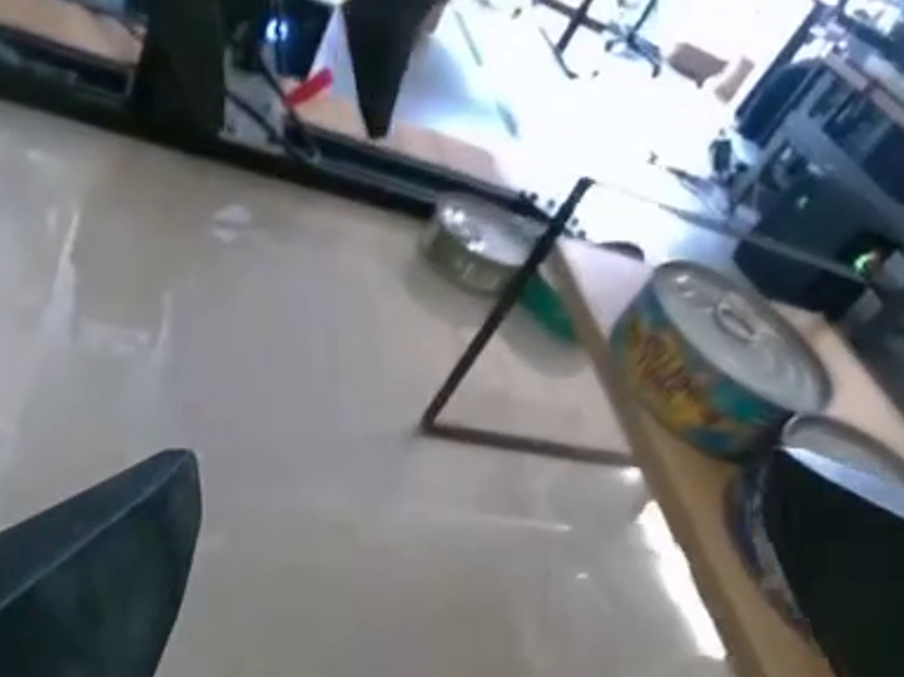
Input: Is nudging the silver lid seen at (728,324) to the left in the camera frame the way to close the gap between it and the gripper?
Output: Yes.
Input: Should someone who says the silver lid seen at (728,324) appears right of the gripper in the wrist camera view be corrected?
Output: No.
